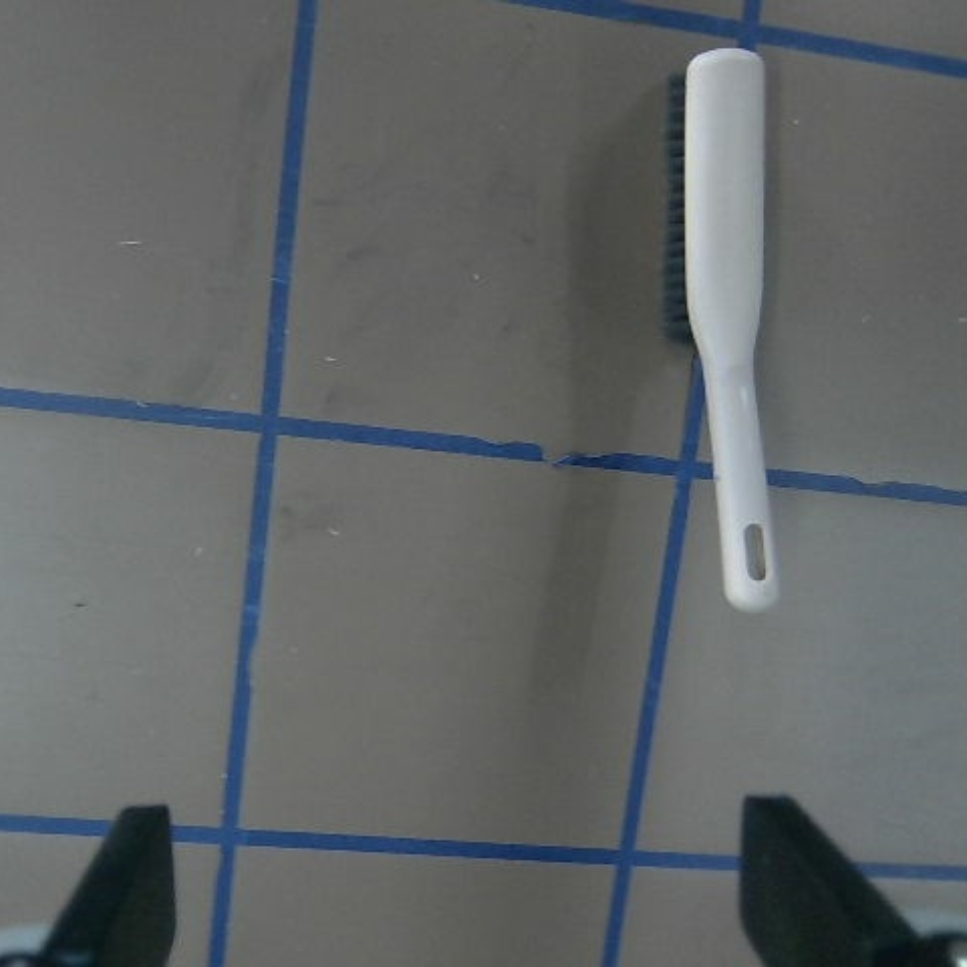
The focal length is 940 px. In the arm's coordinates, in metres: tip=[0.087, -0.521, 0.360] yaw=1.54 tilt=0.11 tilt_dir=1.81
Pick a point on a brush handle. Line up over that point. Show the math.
Brush handle: at (748, 553)
Going straight down, the gripper lands at: (343, 542)
Error right in the image ≈ 0.201 m
Error up in the image ≈ -0.004 m
Image right, in the arm's axes = (cos(yaw), sin(yaw)) = (cos(1.54), sin(1.54)) = (0.031, 1.000)
Image up, in the arm's axes = (-sin(yaw), cos(yaw)) = (-1.000, 0.031)
Move = error right × image right + error up × image up = 0.201 × (0.031, 1.000) + (-0.004) × (-1.000, 0.031) = (0.010, 0.201) m
Goal = tip + move = (0.087, -0.521) + (0.010, 0.201) = (0.097, -0.320) m
Distance to move = √(0.010² + 0.201²) = 0.201 m
Lined up before moving (within 0.02 m)? 0.201 ≥ 0.02, so no
